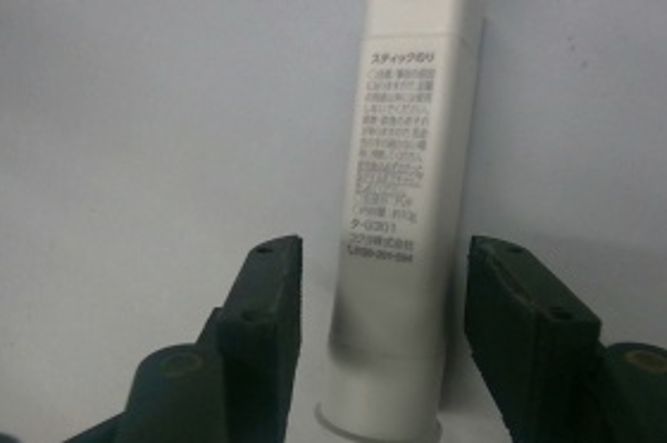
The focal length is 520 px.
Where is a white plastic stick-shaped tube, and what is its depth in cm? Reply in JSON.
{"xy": [377, 408], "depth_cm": 9.1}
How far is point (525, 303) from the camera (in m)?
0.070
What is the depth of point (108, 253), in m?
0.162
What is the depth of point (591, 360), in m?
0.066
